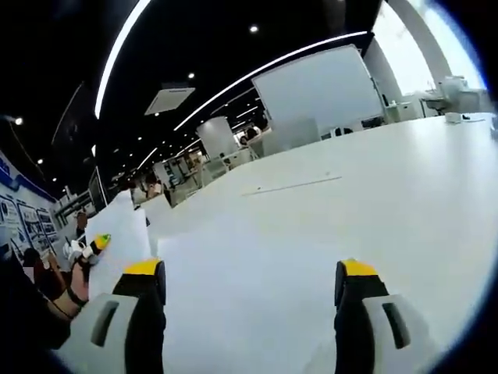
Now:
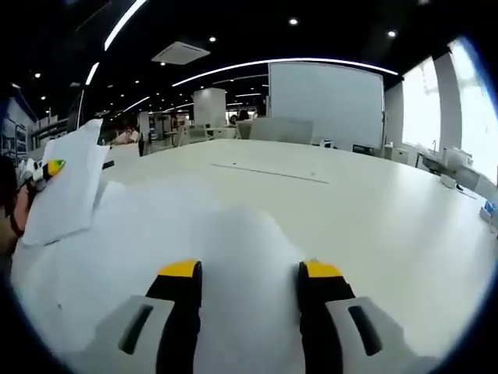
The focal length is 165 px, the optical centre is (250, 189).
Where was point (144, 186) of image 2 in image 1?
[188, 235]
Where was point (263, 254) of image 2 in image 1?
[300, 260]
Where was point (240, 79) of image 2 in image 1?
[233, 100]
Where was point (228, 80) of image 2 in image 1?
[223, 106]
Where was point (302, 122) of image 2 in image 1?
[305, 122]
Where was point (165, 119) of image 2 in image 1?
[179, 163]
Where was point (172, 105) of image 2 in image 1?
[181, 147]
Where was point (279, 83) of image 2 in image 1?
[268, 93]
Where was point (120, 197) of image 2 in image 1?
[172, 251]
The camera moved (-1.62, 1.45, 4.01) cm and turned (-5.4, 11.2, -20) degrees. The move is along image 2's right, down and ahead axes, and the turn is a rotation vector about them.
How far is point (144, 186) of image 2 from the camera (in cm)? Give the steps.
Same point in image 1: (188, 235)
Lens distortion: too large to triangulate
Estimated depth ≈ 28.8 cm
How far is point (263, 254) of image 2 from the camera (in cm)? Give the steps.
Same point in image 1: (300, 260)
Lens distortion: too large to triangulate
Estimated depth ≈ 13.7 cm
